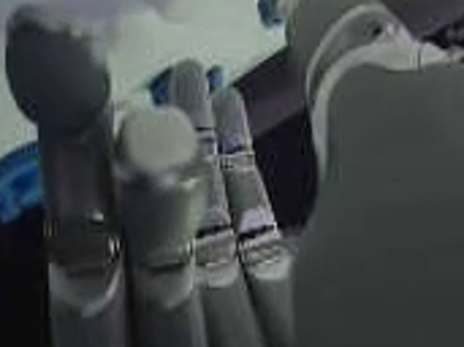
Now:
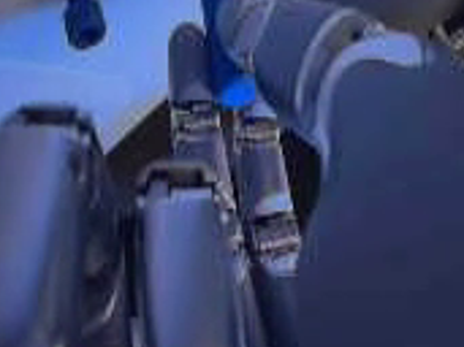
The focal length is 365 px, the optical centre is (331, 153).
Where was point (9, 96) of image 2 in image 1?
[170, 53]
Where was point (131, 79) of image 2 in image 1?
[258, 42]
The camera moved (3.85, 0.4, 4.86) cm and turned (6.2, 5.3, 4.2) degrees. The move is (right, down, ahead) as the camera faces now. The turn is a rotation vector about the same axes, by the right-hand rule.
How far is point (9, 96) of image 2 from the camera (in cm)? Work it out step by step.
In image 1: (170, 53)
Lens distortion: too large to triangulate
Depth ≈ 12.0 cm
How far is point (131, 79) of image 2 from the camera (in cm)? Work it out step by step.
In image 1: (258, 42)
Lens distortion: too large to triangulate
Depth ≈ 18.5 cm
